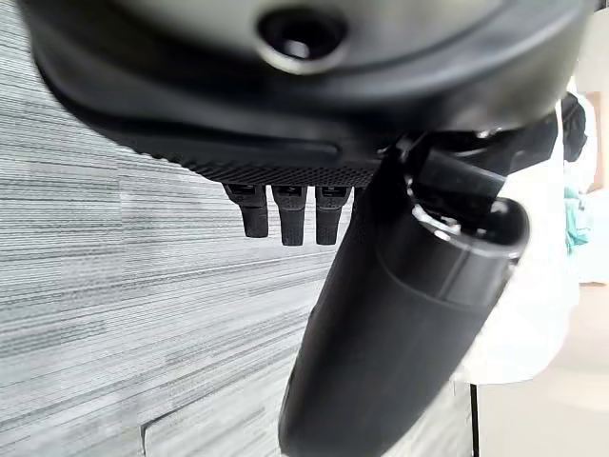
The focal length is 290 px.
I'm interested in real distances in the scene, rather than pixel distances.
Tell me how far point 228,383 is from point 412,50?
30.28 inches

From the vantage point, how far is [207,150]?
2.44 inches

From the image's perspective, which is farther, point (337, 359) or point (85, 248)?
point (85, 248)

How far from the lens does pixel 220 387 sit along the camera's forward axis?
0.666 metres

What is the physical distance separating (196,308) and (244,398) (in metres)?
0.269

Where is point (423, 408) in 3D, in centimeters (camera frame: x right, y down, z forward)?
(2.4, 3.9, 6.7)

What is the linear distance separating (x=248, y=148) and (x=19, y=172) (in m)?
0.590

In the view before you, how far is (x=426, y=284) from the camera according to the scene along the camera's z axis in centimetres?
5.3

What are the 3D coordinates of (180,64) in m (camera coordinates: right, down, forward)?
(-0.022, -0.027, 0.045)

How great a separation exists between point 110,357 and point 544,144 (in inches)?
26.66

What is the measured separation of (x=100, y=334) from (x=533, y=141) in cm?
66.1

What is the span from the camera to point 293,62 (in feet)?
0.155

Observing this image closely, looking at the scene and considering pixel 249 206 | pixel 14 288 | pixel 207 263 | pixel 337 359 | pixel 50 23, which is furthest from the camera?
pixel 207 263

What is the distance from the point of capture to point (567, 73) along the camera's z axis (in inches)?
2.03

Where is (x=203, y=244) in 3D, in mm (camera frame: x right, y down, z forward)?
(-250, 10, 625)

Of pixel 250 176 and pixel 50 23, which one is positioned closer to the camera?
pixel 50 23

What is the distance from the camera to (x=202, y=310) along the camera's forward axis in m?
0.632

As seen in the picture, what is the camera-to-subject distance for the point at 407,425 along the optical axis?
2.73 inches

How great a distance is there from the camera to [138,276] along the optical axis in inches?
21.66

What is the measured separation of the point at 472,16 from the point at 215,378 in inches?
29.63

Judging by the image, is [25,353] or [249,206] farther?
[25,353]

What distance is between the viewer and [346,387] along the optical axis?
64 mm

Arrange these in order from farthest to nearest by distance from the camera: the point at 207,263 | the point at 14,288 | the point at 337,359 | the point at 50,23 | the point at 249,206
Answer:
the point at 207,263, the point at 14,288, the point at 249,206, the point at 337,359, the point at 50,23
